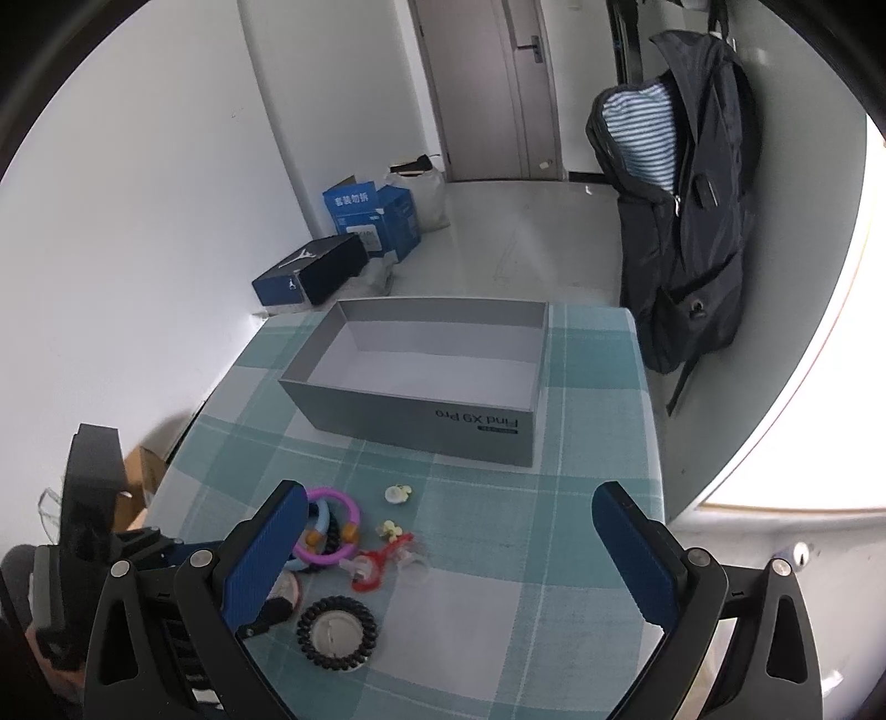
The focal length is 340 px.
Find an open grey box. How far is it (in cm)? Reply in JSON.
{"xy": [420, 410], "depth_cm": 19.8}
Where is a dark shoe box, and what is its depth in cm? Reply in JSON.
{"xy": [309, 271], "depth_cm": 93.9}
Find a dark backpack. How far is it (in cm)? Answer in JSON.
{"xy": [686, 222], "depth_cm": 28.3}
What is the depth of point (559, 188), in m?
1.837
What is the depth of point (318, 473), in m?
0.244
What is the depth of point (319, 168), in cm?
117.8
